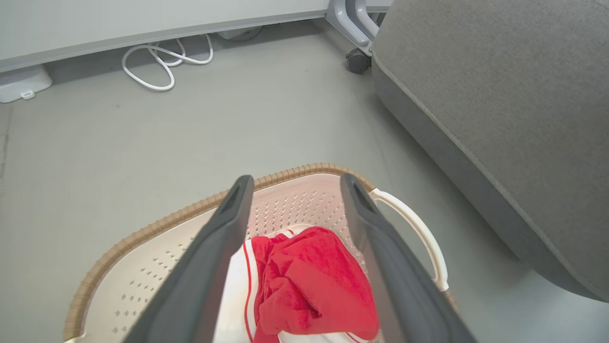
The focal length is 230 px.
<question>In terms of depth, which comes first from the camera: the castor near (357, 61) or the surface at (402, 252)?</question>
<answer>The surface at (402, 252).</answer>
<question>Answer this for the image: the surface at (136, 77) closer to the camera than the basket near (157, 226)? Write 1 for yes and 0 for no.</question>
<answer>0</answer>
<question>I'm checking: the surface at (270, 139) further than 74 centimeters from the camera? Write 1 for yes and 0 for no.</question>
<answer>0</answer>
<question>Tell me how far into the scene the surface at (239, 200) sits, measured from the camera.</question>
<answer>8.8 centimeters.</answer>
